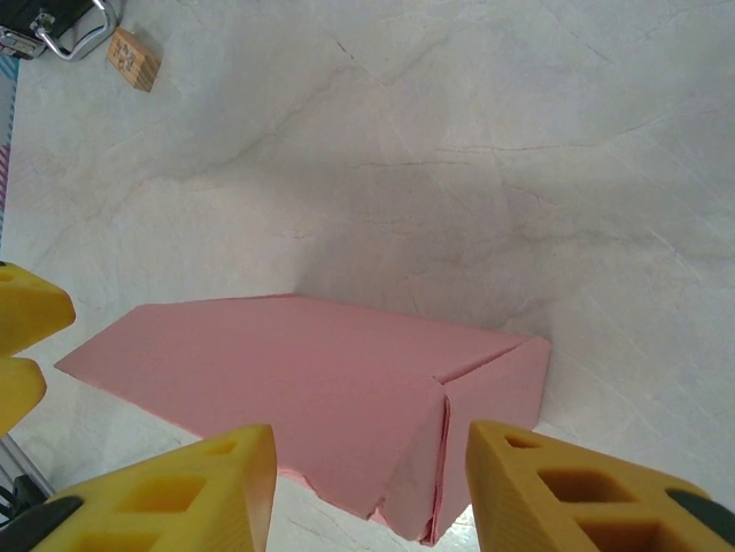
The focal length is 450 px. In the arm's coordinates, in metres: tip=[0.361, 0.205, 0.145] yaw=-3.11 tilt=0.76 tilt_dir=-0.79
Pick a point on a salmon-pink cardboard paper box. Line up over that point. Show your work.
Salmon-pink cardboard paper box: at (371, 396)
Going straight down, the gripper lands at: (416, 425)
Gap right in the picture ≈ -0.016 m
Gap up in the picture ≈ 0.005 m
Picture right, in the arm's axes = (cos(yaw), sin(yaw)) = (cos(-3.11), sin(-3.11)) = (-1.000, -0.032)
Picture up, in the arm's axes = (-sin(yaw), cos(yaw)) = (0.032, -1.000)
Move = gap right * picture right + gap up * picture up = -0.016 * (-1.000, -0.032) + 0.005 * (0.032, -1.000) = (0.016, -0.004) m
Target = tip + move = (0.361, 0.205) + (0.016, -0.004) = (0.377, 0.201) m
Length of the move = sqrt(0.016^2 + (-0.004)^2) = 0.016 m
Lined up before moving (within 0.02 m)? 0.016 < 0.02, so yes
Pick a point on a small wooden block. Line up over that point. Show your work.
Small wooden block: at (136, 62)
Going straight down, the gripper lands at: (416, 425)
Gap right in the picture ≈ -0.298 m
Gap up in the picture ≈ 0.233 m
Picture right, in the arm's axes = (cos(yaw), sin(yaw)) = (cos(-3.11), sin(-3.11)) = (-1.000, -0.032)
Picture up, in the arm's axes = (-sin(yaw), cos(yaw)) = (0.032, -1.000)
Move = gap right * picture right + gap up * picture up = -0.298 * (-1.000, -0.032) + 0.233 * (0.032, -1.000) = (0.305, -0.223) m
Target = tip + move = (0.361, 0.205) + (0.305, -0.223) = (0.666, -0.018) m
Length of the move = sqrt(0.305^2 + (-0.223)^2) = 0.378 m
Lined up before moving (within 0.02 m)? 0.378 >= 0.02, so no
